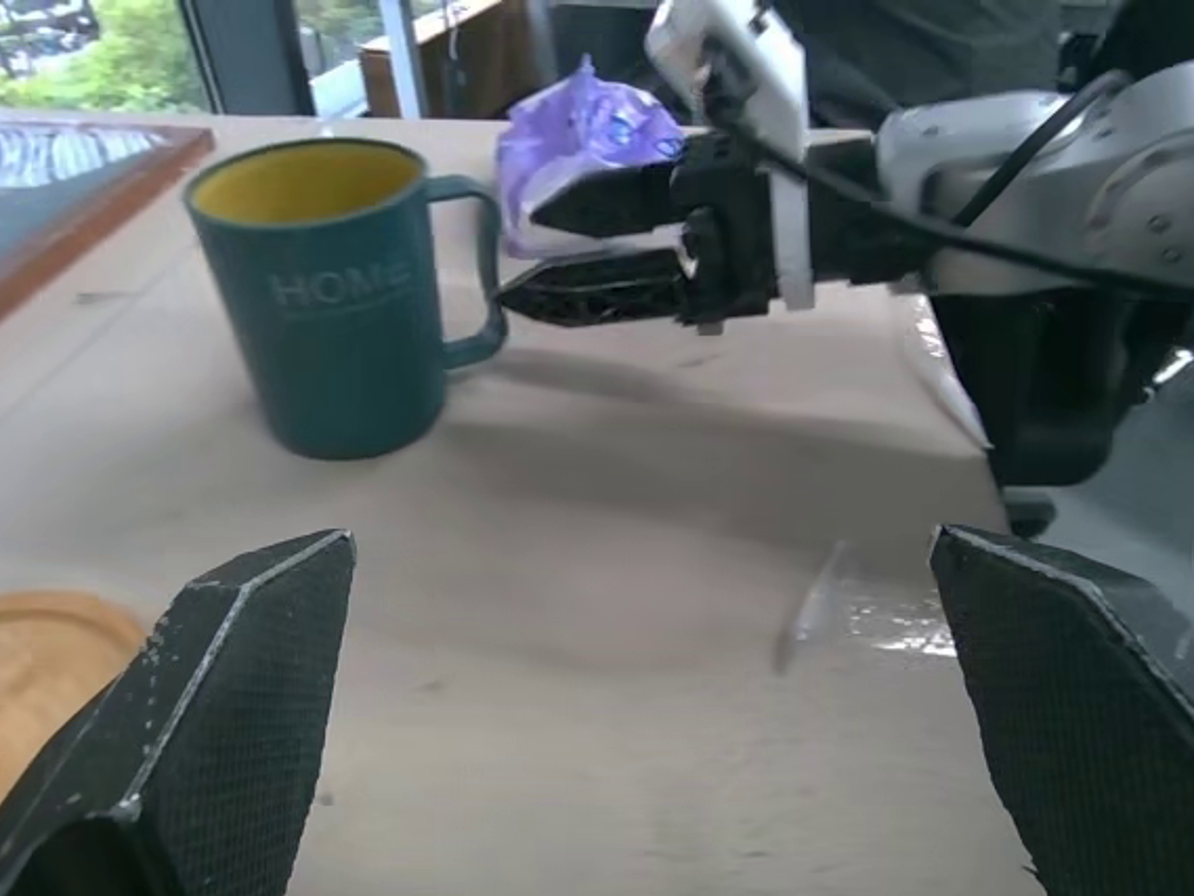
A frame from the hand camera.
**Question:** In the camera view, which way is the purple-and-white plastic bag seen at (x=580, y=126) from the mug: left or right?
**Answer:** right

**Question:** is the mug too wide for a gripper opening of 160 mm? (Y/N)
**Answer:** N

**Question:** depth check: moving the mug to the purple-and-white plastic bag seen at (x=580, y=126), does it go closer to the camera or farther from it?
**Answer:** farther

